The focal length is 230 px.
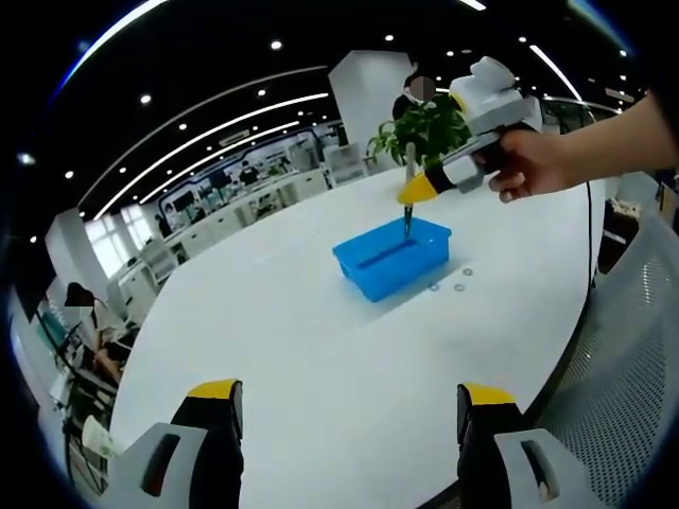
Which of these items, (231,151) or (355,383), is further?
(231,151)

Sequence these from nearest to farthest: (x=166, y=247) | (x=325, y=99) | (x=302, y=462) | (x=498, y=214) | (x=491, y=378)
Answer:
(x=302, y=462) → (x=491, y=378) → (x=498, y=214) → (x=166, y=247) → (x=325, y=99)

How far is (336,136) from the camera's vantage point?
4575mm

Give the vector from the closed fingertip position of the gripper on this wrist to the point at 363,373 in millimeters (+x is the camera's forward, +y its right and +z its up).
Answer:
(111, 8, -48)

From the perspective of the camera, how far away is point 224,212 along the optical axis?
2.210 meters

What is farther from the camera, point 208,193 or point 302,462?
point 208,193

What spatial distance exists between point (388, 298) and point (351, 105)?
3630 millimetres

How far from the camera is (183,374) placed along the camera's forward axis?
0.911 ft

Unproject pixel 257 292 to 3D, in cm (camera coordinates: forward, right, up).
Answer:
(43.7, -19.9, -3.5)

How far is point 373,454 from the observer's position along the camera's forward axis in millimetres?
149

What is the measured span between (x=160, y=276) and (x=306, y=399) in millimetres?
3029

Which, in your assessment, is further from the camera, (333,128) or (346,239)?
(333,128)

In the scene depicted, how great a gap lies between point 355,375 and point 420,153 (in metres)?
0.673

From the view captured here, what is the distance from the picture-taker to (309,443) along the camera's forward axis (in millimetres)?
169

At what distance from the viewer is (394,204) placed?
2.164ft

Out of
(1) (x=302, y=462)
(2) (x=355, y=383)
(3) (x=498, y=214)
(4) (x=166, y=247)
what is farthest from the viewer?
(4) (x=166, y=247)

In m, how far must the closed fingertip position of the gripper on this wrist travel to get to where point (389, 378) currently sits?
0.115

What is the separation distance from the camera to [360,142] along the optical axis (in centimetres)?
313.5

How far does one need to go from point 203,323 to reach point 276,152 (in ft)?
17.074

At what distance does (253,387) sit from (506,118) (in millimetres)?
408

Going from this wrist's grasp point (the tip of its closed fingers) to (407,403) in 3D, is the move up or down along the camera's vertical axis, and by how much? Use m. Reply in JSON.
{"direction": "down", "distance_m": 0.064}

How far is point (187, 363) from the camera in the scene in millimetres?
300

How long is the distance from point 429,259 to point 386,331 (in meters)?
0.134

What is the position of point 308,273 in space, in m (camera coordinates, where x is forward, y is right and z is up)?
(0.443, -0.089, 0.005)

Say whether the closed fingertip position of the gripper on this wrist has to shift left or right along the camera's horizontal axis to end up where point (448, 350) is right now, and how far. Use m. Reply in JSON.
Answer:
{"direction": "right", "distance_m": 0.101}

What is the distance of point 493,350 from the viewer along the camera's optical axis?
7.77 inches

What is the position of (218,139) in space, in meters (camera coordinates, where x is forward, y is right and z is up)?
(3.806, -3.141, 3.177)
